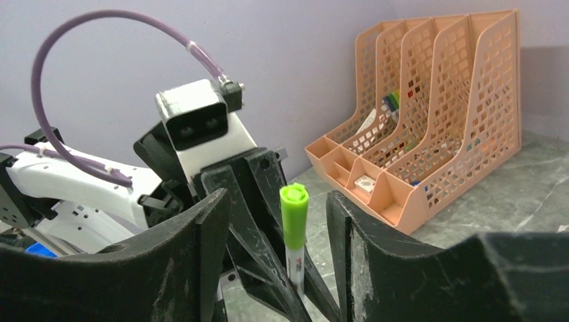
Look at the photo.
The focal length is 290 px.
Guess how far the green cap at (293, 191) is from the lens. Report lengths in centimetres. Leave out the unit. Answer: 12.1
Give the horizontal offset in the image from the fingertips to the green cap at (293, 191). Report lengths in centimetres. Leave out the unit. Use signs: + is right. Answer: 0.7
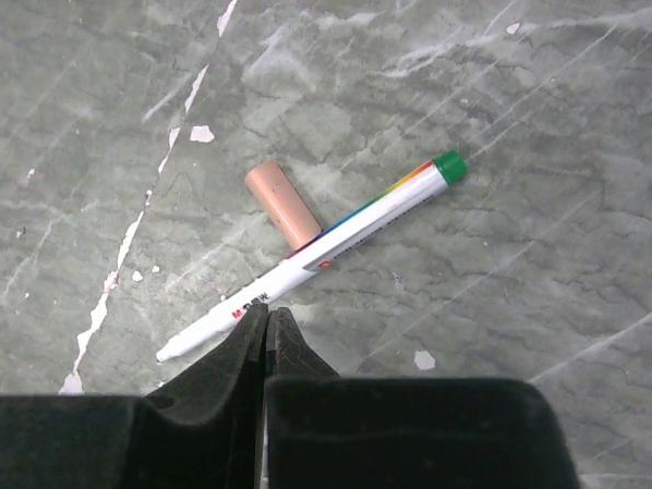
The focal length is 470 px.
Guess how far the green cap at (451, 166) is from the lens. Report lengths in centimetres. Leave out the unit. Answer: 14.5
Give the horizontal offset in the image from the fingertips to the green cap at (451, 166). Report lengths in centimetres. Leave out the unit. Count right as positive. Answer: 5.6
